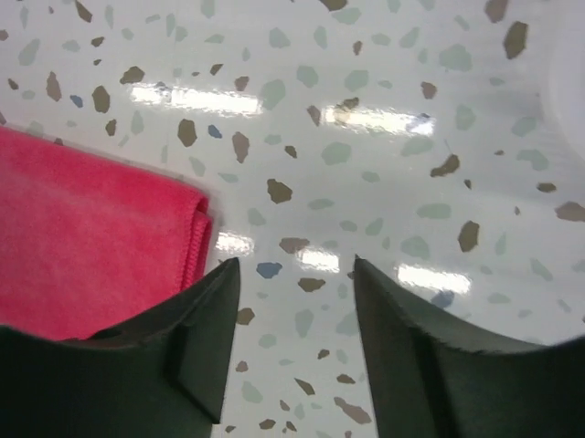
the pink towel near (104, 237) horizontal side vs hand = Left
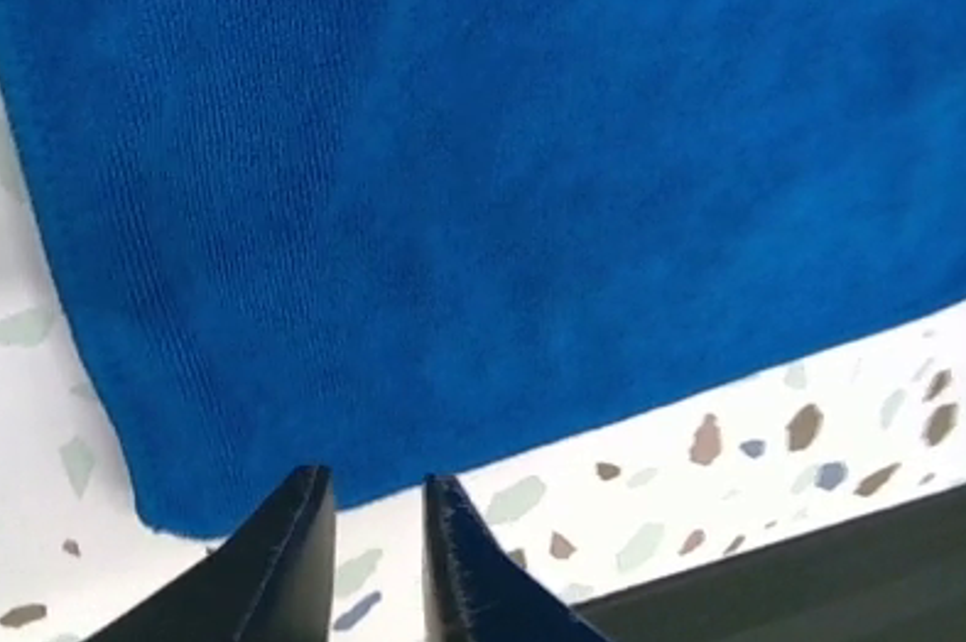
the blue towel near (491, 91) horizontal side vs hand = Right
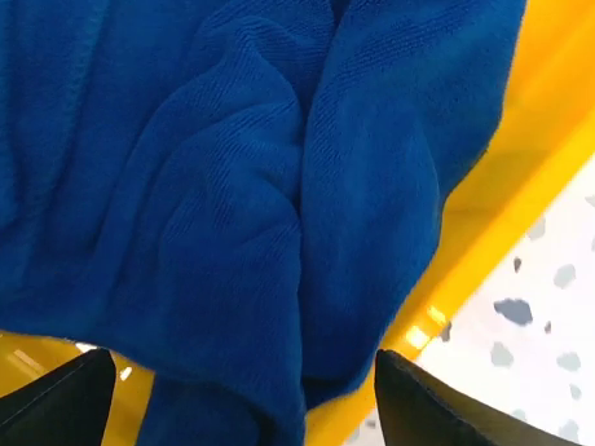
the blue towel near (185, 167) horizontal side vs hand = Left
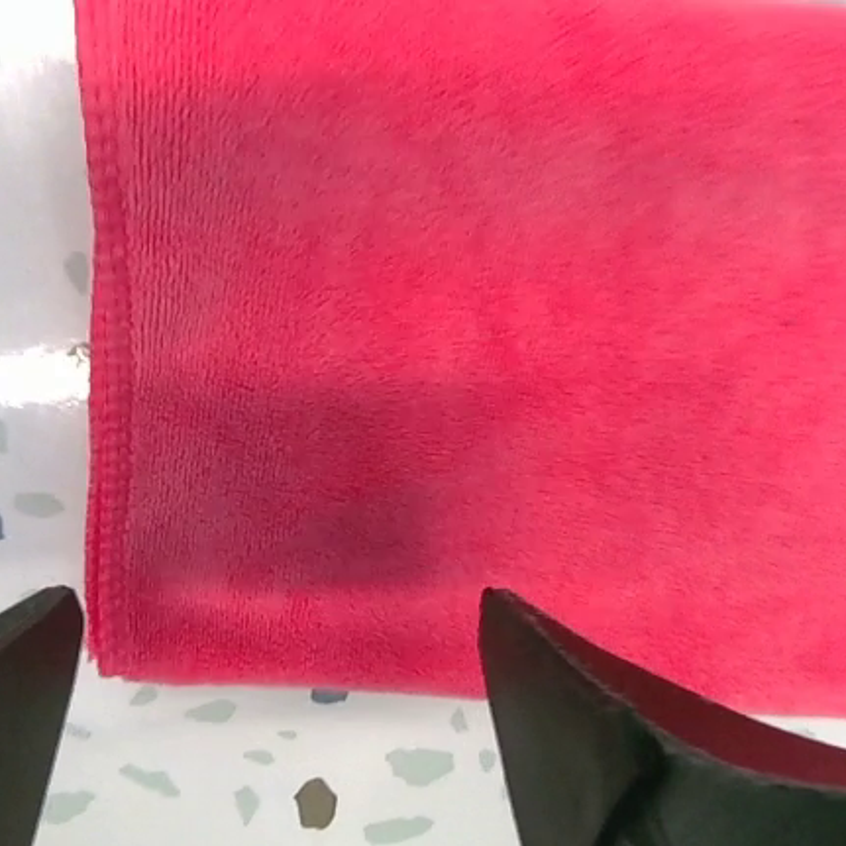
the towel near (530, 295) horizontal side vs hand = Right
